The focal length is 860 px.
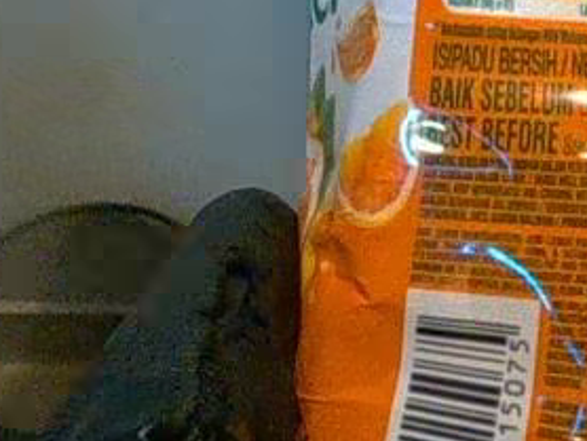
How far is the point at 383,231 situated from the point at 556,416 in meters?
0.021

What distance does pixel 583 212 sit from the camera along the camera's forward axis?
69 millimetres

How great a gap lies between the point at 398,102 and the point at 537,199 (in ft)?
0.047

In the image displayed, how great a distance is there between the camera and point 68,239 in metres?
0.893

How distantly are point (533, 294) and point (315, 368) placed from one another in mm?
20

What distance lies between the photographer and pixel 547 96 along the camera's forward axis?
69mm

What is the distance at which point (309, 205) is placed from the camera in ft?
0.272

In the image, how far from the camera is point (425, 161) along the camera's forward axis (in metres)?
0.072

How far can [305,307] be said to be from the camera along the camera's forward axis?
8.2 cm

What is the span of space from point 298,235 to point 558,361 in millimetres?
31

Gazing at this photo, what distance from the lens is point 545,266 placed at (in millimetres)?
70

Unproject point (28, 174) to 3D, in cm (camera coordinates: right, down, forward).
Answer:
(-25.0, -4.6, 85.6)

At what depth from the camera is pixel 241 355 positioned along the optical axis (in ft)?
0.243

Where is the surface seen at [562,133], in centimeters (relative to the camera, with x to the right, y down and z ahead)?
(2.2, -0.7, 6.9)

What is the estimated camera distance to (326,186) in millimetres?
79

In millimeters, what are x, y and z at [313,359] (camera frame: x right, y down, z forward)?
(2, 12, 78)
